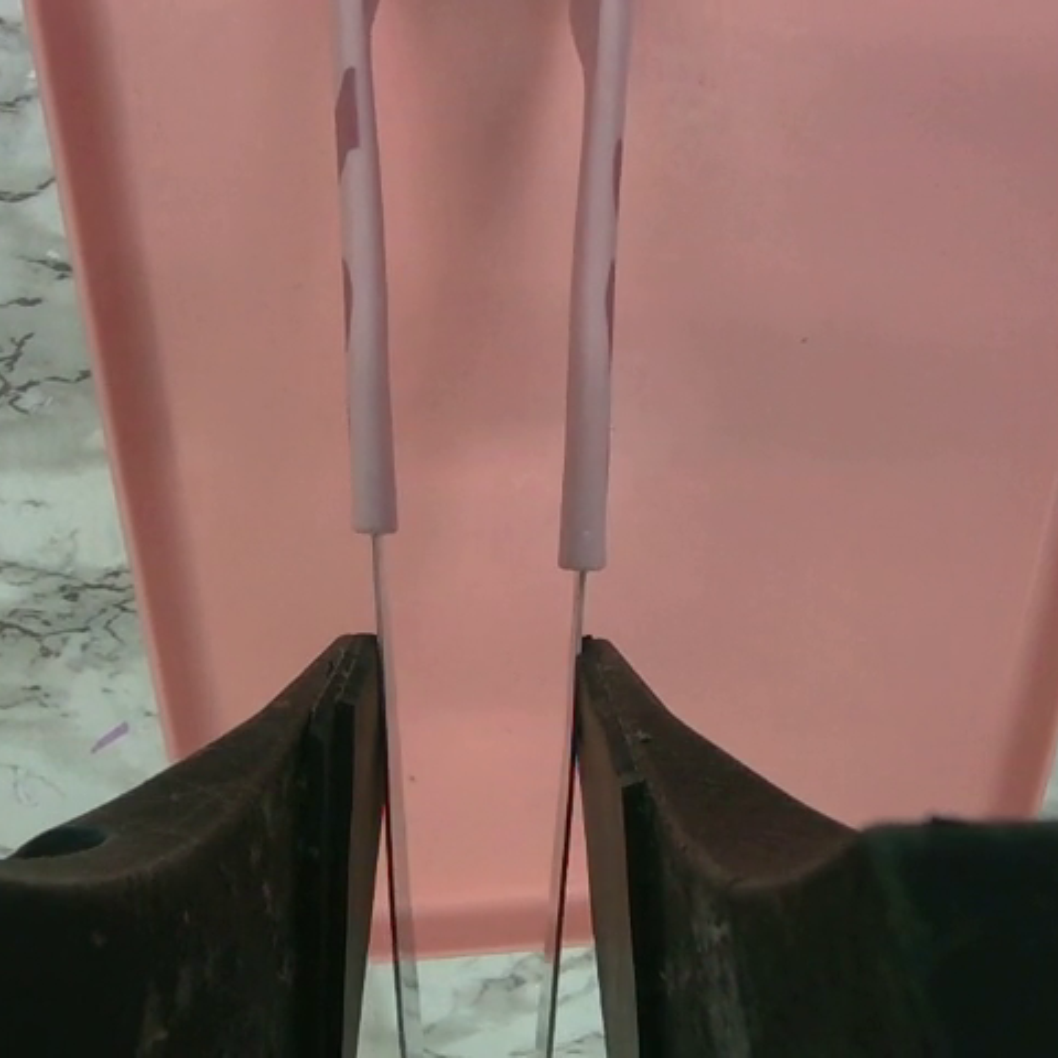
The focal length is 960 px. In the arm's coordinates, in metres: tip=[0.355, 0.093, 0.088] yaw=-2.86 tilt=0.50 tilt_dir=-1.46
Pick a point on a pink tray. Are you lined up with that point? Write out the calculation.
Pink tray: at (920, 166)
Spot straight below the gripper: (462, 504)
Gap right in the picture ≈ 0.094 m
Gap up in the picture ≈ 0.070 m
Picture right, in the arm's axes = (cos(yaw), sin(yaw)) = (cos(-2.86), sin(-2.86)) = (-0.961, -0.278)
Picture up, in the arm's axes = (-sin(yaw), cos(yaw)) = (0.278, -0.961)
Move = gap right * picture right + gap up * picture up = 0.094 * (-0.961, -0.278) + 0.070 * (0.278, -0.961) = (-0.071, -0.093) m
Goal = tip + move = (0.355, 0.093) + (-0.071, -0.093) = (0.284, 0.000) m
Distance to move = sqrt((-0.071)^2 + (-0.093)^2) = 0.117 m
Lined up (within 0.02 m)? 0.117 >= 0.02, so no
